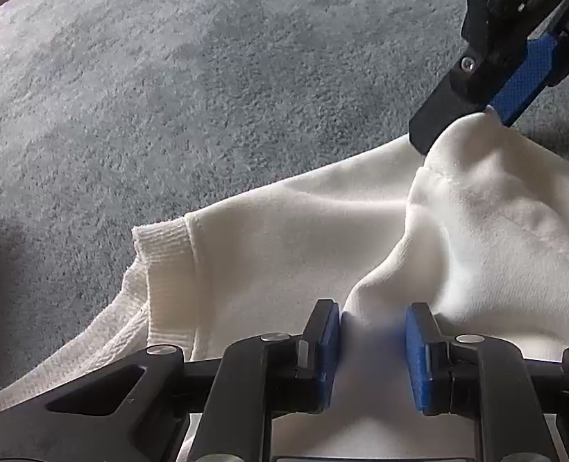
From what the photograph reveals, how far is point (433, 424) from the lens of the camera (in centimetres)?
12.4

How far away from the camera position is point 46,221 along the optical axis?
236 mm

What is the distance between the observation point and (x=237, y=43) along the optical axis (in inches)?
11.61

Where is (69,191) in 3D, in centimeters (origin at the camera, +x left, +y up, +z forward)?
(10.8, 1.8, 24.5)

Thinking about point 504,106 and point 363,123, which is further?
point 363,123

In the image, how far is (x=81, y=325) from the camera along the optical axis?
190 mm

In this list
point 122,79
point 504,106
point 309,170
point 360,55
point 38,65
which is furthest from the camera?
point 38,65

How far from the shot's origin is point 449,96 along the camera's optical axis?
0.170 metres

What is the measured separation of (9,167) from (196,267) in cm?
17.3

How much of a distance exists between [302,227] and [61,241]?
117mm

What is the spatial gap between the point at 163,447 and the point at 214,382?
0.049 ft

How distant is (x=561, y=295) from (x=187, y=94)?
21.4 centimetres

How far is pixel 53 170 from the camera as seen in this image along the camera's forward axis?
26.1 cm

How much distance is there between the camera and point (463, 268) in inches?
5.47

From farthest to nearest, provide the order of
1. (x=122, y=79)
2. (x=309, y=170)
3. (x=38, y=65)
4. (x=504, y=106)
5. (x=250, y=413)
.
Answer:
(x=38, y=65), (x=122, y=79), (x=309, y=170), (x=504, y=106), (x=250, y=413)

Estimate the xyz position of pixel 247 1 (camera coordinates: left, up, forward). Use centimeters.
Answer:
(2.9, 15.5, 33.1)

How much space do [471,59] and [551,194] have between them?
5.1 cm

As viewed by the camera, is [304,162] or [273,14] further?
[273,14]

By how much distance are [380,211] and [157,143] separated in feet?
0.411

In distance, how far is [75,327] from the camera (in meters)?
0.190

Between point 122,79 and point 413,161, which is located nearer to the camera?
point 413,161

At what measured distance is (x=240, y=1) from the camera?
0.335 m

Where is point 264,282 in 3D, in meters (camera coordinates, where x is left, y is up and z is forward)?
(0.007, -0.017, 0.175)
